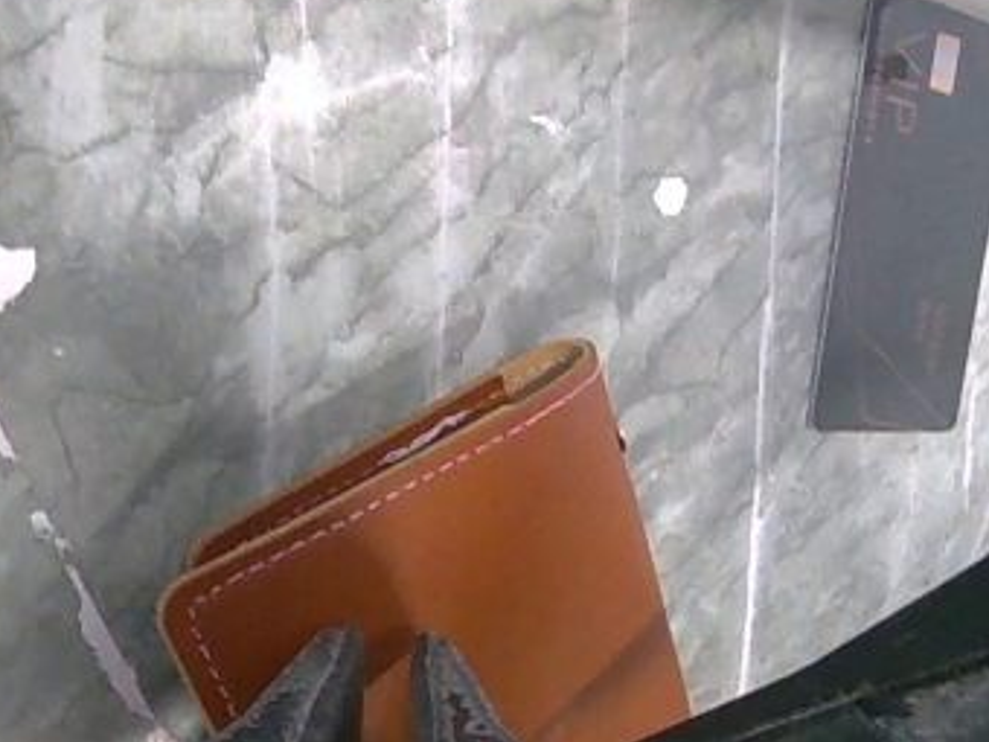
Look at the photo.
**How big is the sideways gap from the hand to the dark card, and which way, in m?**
Approximately 0.100 m to the right.

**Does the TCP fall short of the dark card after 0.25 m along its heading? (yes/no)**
no

